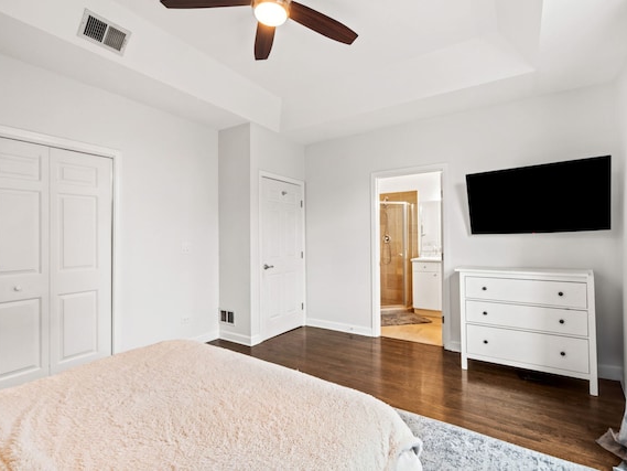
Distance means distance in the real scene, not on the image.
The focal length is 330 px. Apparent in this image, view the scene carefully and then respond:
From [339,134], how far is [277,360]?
2.75 meters

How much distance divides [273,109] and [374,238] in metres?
1.96

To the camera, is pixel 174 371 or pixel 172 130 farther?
pixel 172 130

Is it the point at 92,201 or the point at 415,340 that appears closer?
the point at 92,201

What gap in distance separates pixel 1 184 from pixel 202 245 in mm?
1788

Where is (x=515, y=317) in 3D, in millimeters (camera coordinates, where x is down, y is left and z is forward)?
(696, -1723, 2766)

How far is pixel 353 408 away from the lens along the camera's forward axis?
114 centimetres

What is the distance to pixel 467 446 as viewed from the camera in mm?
1908

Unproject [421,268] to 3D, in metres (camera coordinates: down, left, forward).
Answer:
(0.52, -1.71, 5.15)

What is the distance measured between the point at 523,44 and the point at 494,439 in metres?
2.76

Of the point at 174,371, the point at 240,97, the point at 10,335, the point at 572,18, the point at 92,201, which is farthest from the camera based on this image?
the point at 240,97

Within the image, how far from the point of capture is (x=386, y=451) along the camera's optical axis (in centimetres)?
104

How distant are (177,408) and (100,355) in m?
2.36

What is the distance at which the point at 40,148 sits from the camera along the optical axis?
2623 mm

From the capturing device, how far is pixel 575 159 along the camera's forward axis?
113 inches

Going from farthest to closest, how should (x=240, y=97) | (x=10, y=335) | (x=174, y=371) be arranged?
1. (x=240, y=97)
2. (x=10, y=335)
3. (x=174, y=371)

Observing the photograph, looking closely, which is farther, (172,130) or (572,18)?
(172,130)

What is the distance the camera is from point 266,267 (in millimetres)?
3961

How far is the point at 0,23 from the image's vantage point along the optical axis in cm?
209

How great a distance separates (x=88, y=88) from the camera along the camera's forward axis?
9.46 feet

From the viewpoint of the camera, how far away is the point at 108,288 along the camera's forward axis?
303cm

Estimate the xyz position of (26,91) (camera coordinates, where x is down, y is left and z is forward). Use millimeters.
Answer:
(-1095, 2170, 2542)

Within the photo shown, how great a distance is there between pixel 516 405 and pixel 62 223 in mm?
3795
